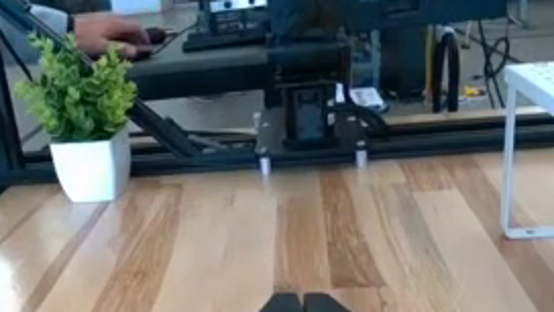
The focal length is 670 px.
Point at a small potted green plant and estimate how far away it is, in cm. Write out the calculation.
Pixel: (82, 100)
Opposite edges: (67, 192), (78, 54)
Size in pixels = √((78 − 67)² + (192 − 54)²) = 138 px
Physical size ≈ 14.3 cm
Depth = focal length × physical size / size in pixels = 670 × 14.3 / 138 = 69.4 cm
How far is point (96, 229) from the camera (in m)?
0.64
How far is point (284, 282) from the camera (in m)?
0.50
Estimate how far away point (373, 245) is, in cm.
54.7
